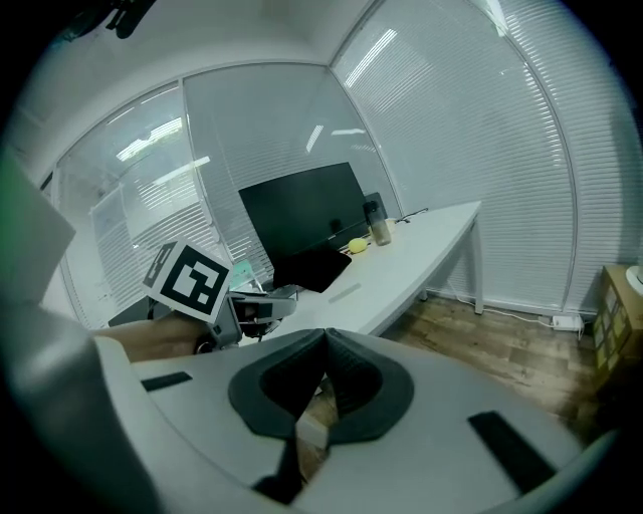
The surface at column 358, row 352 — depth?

Approximately 6.9 cm

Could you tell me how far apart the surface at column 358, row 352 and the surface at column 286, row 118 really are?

Approximately 120.5 cm

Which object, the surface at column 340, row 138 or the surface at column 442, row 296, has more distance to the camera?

The surface at column 442, row 296

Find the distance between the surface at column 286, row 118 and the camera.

Approximately 77.6 cm

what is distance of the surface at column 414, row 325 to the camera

Approximately 97.6 cm

